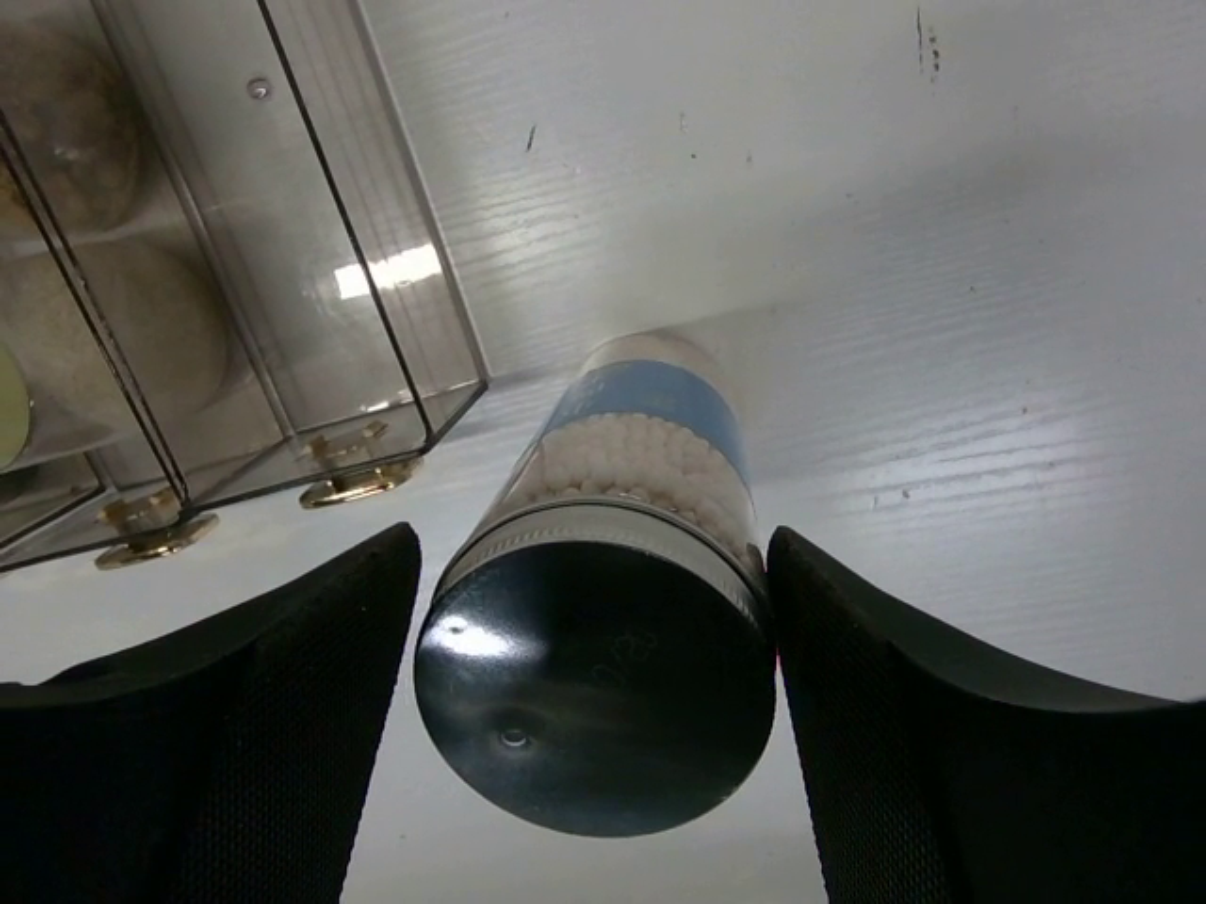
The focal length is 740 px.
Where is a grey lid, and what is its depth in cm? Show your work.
Pixel: (596, 660)
Edge pixels: (428, 614), (769, 727)
Size in pixels = √((769 - 428)² + (727 - 614)²) = 359 px
Actual size ≈ 5.6 cm
Distance = focal length · actual size / size in pixels = 740 · 5.6 / 359 = 11.5 cm
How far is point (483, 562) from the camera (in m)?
0.111
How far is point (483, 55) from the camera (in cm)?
22.1
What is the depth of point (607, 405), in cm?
17.1
